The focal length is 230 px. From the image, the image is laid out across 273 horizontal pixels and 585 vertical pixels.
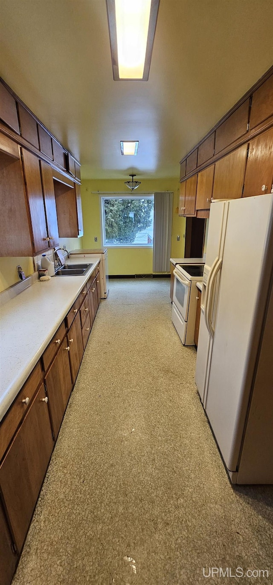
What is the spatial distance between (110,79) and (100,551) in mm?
2583

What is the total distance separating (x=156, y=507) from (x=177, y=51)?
2442 millimetres

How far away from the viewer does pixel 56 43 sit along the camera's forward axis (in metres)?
1.13

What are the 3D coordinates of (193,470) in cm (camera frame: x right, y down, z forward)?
(37, 115, 151)

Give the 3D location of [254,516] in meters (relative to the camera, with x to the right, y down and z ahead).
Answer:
(0.65, 1.22, 1.28)

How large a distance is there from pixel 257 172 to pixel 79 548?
2388 millimetres

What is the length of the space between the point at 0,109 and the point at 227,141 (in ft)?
5.71

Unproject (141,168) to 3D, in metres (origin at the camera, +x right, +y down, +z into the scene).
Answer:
(0.10, -2.24, 4.22)

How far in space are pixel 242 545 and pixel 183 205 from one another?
3.72m

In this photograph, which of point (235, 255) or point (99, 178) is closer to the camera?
point (235, 255)

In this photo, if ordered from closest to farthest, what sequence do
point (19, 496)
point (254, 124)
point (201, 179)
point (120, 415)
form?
point (19, 496)
point (254, 124)
point (120, 415)
point (201, 179)

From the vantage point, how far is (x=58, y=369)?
1.70 metres

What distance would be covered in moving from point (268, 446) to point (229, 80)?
2.21 metres

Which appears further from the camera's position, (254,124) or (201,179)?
(201,179)

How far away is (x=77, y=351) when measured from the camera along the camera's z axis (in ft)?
7.72

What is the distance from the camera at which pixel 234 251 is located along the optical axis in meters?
1.37

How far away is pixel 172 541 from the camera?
117 centimetres

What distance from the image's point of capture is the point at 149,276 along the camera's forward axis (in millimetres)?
6152

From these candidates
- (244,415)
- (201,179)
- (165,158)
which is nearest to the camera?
(244,415)

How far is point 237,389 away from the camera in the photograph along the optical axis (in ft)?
4.25

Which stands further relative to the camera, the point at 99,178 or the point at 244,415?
the point at 99,178

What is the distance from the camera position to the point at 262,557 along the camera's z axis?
44.2 inches

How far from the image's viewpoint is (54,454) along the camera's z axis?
63.9 inches
